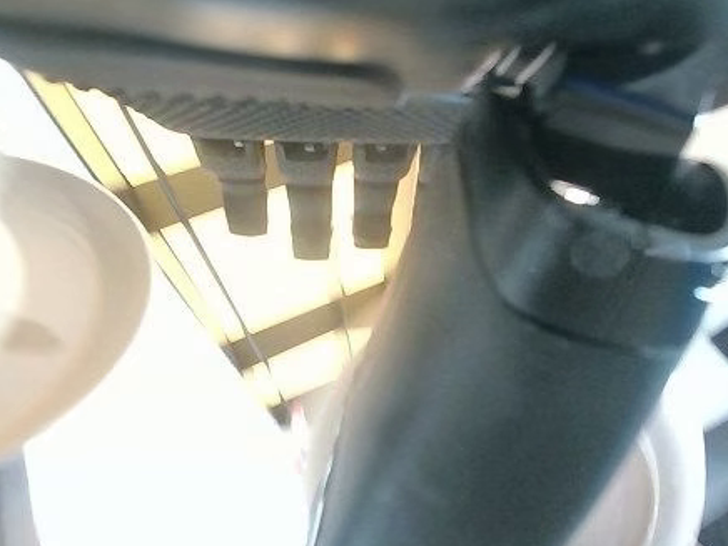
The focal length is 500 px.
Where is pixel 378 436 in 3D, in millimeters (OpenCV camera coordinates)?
(2, 23, 72)

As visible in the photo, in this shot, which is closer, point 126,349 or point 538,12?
point 538,12

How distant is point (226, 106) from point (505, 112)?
3.7cm

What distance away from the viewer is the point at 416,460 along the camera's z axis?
6.8 centimetres

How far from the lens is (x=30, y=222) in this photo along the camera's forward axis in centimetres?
30.8

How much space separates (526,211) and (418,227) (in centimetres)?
1.6

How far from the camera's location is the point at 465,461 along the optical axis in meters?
0.065

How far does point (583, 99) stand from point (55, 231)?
329 mm

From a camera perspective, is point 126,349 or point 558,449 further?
point 126,349

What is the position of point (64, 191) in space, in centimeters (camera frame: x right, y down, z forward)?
(-18.3, -5.0, 31.7)

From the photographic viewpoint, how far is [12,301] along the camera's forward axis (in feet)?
0.930

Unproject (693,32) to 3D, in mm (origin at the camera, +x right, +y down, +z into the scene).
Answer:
(32, -23, 49)

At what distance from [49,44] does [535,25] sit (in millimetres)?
47

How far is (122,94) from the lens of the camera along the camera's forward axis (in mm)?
62

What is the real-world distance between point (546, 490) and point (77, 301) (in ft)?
0.951

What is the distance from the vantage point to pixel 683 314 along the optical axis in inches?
2.02

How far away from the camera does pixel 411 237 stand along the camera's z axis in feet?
0.208

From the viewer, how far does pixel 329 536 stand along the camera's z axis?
0.086 metres

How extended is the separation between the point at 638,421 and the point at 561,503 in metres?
0.016

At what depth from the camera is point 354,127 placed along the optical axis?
7.7 centimetres

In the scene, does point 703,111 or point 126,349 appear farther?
point 126,349
